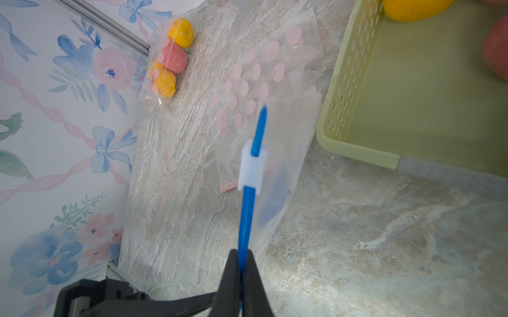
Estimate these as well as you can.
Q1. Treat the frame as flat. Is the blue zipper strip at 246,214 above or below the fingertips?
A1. Above

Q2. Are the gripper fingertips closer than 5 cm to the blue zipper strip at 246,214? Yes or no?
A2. Yes

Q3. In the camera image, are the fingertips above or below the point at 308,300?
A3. Above

